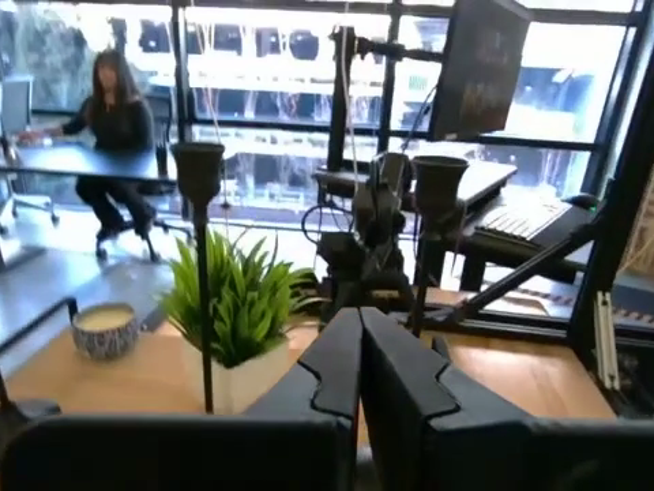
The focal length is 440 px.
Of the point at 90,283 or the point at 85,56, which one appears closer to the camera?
the point at 90,283

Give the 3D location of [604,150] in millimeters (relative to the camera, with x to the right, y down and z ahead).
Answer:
(2039, -697, 3286)

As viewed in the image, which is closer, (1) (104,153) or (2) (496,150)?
(1) (104,153)

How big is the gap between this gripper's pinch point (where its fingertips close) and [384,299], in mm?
531

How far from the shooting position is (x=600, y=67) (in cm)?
317.9

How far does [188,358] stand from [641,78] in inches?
27.26

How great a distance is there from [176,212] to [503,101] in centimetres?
260.5

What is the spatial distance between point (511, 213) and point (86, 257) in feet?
9.34

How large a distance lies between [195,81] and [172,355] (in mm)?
3406

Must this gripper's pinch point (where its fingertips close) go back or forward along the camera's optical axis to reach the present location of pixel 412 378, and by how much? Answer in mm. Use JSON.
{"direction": "back", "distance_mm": 40}

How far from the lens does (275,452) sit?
0.04 m

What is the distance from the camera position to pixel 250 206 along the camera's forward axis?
3649 mm

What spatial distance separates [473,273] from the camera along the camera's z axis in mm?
1133

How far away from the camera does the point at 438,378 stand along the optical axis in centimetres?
6.9

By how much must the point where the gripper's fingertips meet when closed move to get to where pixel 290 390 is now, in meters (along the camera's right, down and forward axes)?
(-0.012, 0.001, -0.045)

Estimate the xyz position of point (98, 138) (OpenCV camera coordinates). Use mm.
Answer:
(-1332, -623, 2525)

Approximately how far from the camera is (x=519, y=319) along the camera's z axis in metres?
0.82

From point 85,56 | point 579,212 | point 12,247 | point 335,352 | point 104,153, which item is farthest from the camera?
point 85,56

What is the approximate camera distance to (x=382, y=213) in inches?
24.75

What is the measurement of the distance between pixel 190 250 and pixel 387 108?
3351 millimetres

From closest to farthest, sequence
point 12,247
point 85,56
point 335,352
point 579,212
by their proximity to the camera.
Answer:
point 335,352, point 579,212, point 12,247, point 85,56

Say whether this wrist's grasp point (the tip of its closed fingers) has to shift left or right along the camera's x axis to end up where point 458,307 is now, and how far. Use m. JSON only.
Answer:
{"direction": "right", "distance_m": 0.225}

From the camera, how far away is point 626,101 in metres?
3.13

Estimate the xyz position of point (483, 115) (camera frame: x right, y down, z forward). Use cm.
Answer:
(45.1, -37.7, 129.3)

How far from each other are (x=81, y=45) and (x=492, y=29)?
340.7 centimetres

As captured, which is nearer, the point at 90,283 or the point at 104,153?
the point at 104,153

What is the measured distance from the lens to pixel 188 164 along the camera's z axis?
9.25 inches
